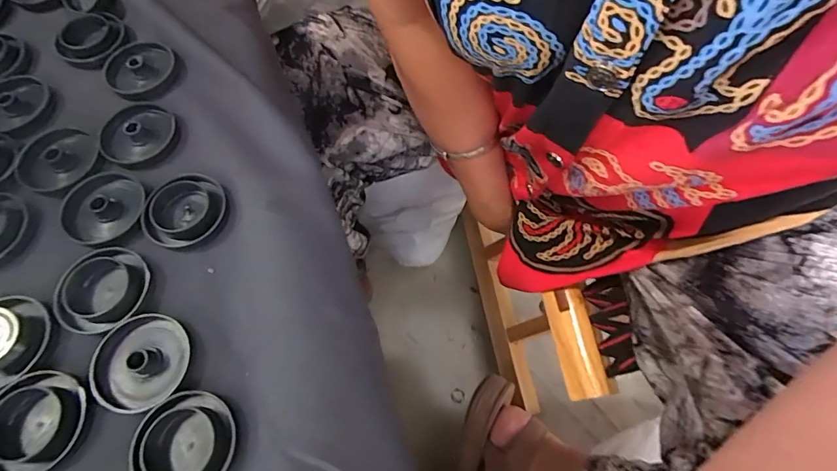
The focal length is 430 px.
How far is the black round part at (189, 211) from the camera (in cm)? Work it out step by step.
Edge pixels: (143, 211), (227, 211)
Physical span ≈ 3.4 cm
Apparent span = 227 - 143 = 84 px
Distance = focal length * physical span / apparent span = 430 * 3.4 / 84 = 17.4 cm
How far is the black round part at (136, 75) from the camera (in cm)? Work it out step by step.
Edge pixels: (103, 70), (179, 70)
Physical span ≈ 3.7 cm
Apparent span = 179 - 103 = 76 px
Distance = focal length * physical span / apparent span = 430 * 3.7 / 76 = 20.9 cm
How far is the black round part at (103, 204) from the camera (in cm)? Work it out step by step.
Edge pixels: (61, 207), (144, 207)
Physical span ≈ 3.4 cm
Apparent span = 144 - 61 = 83 px
Distance = focal length * physical span / apparent span = 430 * 3.4 / 83 = 17.6 cm
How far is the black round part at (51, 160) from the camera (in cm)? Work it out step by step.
Edge pixels: (17, 160), (97, 160)
Physical span ≈ 3.5 cm
Apparent span = 97 - 17 = 80 px
Distance = focal length * physical span / apparent span = 430 * 3.5 / 80 = 18.8 cm
